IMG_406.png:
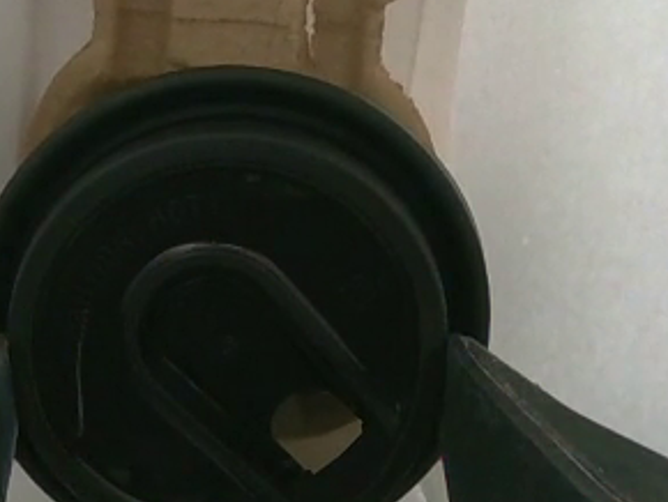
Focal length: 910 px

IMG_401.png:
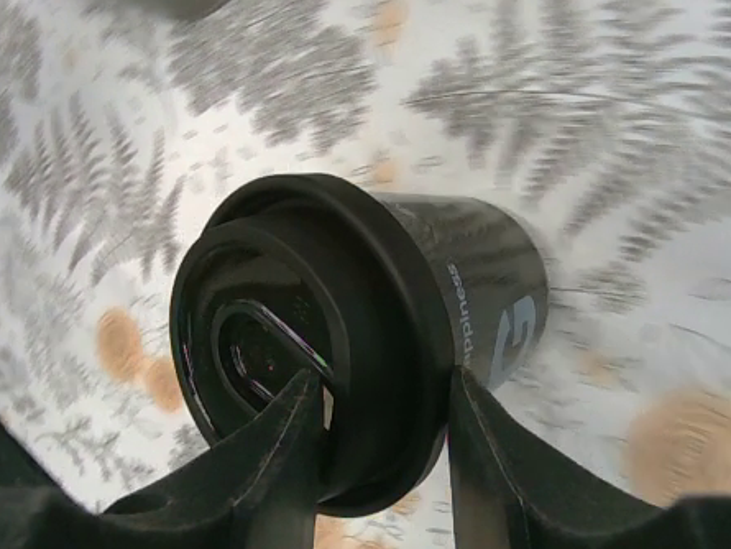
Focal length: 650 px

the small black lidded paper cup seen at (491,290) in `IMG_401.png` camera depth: 7.0 inches
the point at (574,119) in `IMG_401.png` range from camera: 8.6 inches
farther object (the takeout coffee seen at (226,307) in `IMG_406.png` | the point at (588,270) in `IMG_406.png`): the point at (588,270) in `IMG_406.png`
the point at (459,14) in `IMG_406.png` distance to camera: 6.4 inches
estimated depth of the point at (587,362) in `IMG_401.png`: 8.7 inches
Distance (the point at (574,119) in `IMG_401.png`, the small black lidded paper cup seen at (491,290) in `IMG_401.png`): 3.1 inches
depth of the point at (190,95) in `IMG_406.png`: 5.5 inches
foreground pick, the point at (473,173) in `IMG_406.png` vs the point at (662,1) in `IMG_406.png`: the point at (662,1) in `IMG_406.png`
